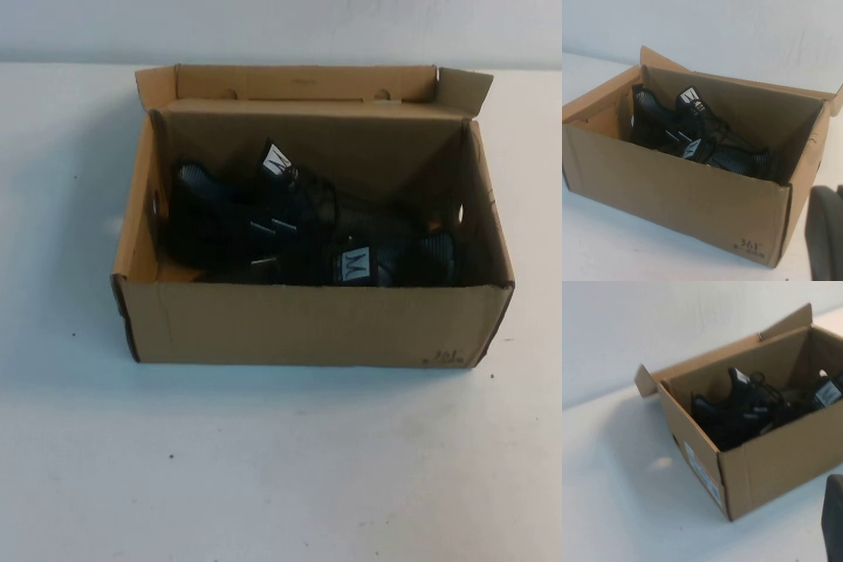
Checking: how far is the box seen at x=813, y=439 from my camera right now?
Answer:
Somewhere near 481 millimetres.
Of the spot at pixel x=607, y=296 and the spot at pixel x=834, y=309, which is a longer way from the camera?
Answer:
My answer is the spot at pixel x=834, y=309.
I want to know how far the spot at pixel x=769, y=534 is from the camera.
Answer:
468 millimetres or so.
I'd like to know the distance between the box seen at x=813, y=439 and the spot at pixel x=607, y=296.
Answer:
They're about 499 millimetres apart.
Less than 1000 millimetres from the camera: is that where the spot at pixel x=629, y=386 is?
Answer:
yep
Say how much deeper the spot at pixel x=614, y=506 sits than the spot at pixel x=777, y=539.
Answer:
96 millimetres, approximately.
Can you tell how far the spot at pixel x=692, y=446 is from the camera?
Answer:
It's 517 millimetres away.
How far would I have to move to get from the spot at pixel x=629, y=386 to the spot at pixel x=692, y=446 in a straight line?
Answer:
About 388 millimetres, straight-line.
